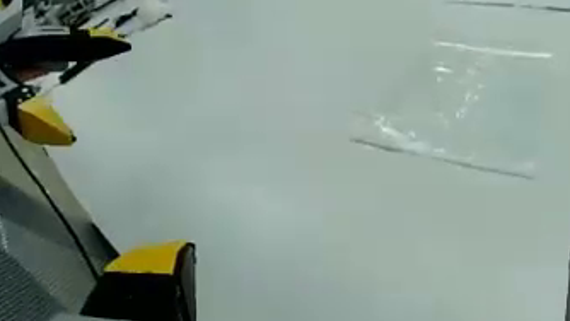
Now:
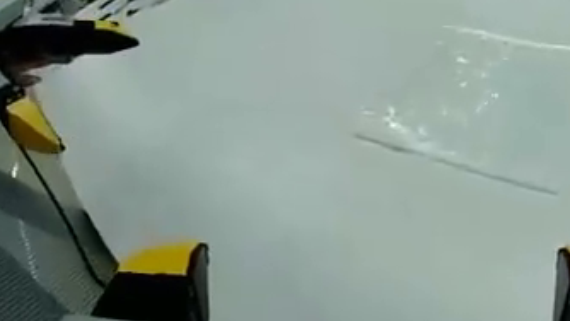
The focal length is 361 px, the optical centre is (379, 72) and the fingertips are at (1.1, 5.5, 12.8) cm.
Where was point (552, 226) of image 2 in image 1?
[538, 212]
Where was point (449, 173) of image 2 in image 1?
[439, 167]
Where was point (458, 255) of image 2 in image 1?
[454, 240]
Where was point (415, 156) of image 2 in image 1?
[406, 154]
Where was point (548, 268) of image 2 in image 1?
[553, 265]
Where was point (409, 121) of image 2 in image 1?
[398, 125]
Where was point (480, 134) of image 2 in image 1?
[464, 133]
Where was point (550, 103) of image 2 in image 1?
[528, 104]
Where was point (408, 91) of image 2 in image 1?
[394, 99]
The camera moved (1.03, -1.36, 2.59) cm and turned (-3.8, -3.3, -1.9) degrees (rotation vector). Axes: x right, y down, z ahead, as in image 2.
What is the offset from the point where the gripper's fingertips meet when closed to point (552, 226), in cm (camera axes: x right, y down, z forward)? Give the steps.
Match in image 1: (538, 212)
Lens distortion: too large to triangulate
Depth by eye ≈ 20.4 cm
Right of the camera ≈ 11.5 cm
Down from the camera ≈ 10.2 cm
From the fingertips = (right, down, depth) − fingertips = (11.5, 10.2, 20.4) − (1.1, 5.5, 12.8) = (10.4, 4.7, 7.6) cm
Between the fingers? no
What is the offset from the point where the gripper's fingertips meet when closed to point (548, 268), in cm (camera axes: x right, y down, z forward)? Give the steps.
Match in image 1: (553, 265)
Lens distortion: too large to triangulate
Depth by eye ≈ 18.0 cm
Right of the camera ≈ 10.4 cm
Down from the camera ≈ 12.0 cm
From the fingertips = (right, down, depth) − fingertips = (10.4, 12.0, 18.0) − (1.1, 5.5, 12.8) = (9.3, 6.5, 5.2) cm
Between the fingers? no
